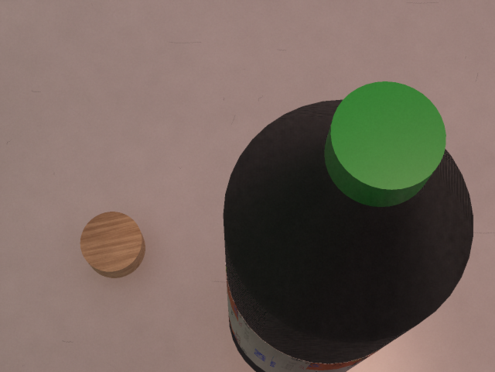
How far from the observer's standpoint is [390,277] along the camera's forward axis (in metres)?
0.25

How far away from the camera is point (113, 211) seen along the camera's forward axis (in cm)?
50.5

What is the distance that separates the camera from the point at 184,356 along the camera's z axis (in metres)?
0.50

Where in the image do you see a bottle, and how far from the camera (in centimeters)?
(343, 230), 23.7 centimeters

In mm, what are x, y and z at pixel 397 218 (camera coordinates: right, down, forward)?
(43, 9, 233)

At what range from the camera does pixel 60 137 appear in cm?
54.1

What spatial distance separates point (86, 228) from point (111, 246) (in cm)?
2.0

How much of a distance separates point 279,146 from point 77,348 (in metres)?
0.28

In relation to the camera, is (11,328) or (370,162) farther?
(11,328)

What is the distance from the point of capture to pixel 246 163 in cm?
28.3

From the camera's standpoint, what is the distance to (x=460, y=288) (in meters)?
0.51

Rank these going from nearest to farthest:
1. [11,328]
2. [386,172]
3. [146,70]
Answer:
[386,172]
[11,328]
[146,70]

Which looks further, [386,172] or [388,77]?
[388,77]

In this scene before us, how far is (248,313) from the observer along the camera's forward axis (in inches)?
12.68

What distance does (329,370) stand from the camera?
0.38 m

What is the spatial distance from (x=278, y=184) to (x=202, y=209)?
27.7 centimetres

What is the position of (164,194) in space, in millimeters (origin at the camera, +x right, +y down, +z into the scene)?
(-54, 6, 530)

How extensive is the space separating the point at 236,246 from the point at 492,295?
28.8cm
